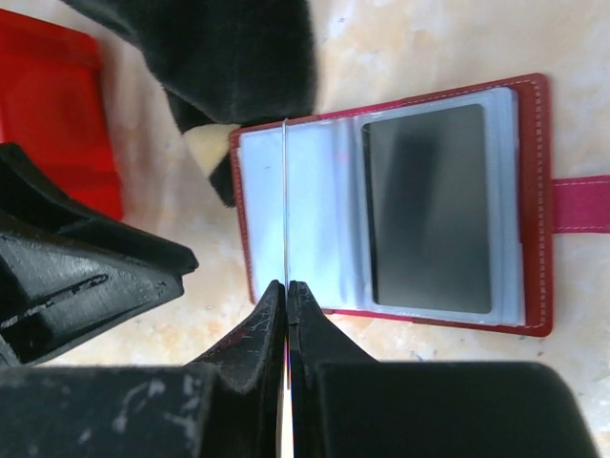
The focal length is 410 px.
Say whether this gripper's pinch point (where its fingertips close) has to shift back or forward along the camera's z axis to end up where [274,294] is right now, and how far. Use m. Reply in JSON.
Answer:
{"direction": "back", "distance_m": 0.022}

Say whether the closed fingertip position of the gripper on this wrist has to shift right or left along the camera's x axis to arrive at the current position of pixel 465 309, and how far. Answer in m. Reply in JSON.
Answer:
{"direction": "right", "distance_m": 0.074}

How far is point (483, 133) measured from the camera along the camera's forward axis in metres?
0.17

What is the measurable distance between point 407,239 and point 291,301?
8.4cm

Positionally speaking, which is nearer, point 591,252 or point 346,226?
point 591,252

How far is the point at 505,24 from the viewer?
0.547ft

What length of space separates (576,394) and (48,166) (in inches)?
12.41

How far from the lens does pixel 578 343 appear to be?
16.4 centimetres

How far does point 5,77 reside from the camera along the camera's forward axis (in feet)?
0.83

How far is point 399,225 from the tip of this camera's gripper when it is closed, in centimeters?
6.6

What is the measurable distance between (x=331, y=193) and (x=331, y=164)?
14 millimetres

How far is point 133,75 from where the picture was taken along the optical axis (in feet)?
0.97

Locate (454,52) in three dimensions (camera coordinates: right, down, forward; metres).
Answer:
(0.065, -0.076, 0.178)

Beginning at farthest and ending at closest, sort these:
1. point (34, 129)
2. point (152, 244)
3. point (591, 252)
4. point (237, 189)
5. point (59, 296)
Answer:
1. point (34, 129)
2. point (237, 189)
3. point (152, 244)
4. point (59, 296)
5. point (591, 252)

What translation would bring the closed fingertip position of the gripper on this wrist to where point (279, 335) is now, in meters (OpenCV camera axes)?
(-0.001, 0.004, -0.052)

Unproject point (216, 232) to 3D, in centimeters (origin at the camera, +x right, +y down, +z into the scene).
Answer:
(-5.7, 0.2, 26.6)

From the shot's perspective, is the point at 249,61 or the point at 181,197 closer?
the point at 249,61

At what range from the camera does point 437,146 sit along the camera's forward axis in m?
0.17

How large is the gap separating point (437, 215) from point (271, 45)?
0.11 m

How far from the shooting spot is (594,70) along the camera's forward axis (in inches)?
6.02

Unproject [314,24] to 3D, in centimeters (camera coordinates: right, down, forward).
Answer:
(0.5, -10.6, 21.3)

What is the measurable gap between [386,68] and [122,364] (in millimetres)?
307

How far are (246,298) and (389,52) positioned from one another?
0.16 metres

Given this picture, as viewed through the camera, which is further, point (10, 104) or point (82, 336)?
point (10, 104)

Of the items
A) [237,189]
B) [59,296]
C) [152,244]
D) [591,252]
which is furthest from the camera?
[237,189]

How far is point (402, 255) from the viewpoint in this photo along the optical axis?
7.41 inches

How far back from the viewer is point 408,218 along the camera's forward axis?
0.18m
